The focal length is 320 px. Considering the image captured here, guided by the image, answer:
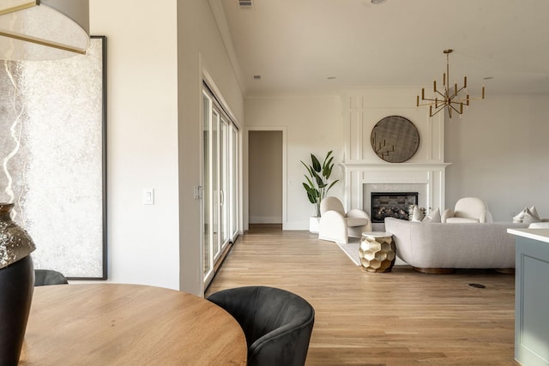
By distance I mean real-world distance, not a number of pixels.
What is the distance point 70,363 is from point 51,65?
6.55 ft

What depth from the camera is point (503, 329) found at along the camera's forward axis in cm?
242

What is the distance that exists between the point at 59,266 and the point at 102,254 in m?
0.29

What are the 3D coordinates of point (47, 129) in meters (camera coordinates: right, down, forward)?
(-1.46, -0.34, 2.07)

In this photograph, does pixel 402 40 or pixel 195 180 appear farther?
pixel 402 40

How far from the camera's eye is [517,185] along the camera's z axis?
23.7 ft

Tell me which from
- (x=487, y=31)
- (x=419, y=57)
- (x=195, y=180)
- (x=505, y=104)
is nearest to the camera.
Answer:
(x=195, y=180)

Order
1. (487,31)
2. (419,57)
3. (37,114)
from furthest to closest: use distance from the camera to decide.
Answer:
(419,57) > (487,31) > (37,114)

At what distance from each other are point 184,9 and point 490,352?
10.2ft

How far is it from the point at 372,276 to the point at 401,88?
15.0 feet

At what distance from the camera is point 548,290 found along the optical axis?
1798mm

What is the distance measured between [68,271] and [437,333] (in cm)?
262

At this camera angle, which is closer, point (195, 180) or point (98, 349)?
point (98, 349)

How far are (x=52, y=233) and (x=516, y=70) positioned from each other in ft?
23.1

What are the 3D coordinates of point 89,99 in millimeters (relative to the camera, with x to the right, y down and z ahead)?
(-1210, -550, 2102)

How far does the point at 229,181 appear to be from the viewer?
19.0 feet

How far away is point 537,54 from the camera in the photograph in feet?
16.0

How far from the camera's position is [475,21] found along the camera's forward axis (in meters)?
3.79

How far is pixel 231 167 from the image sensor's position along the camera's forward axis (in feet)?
19.4

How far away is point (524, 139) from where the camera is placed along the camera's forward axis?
284 inches

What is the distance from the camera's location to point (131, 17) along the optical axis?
2115 mm

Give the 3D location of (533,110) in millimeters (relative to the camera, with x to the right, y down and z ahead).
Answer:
(5820, -1635, 7203)

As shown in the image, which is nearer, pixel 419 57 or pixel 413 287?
pixel 413 287
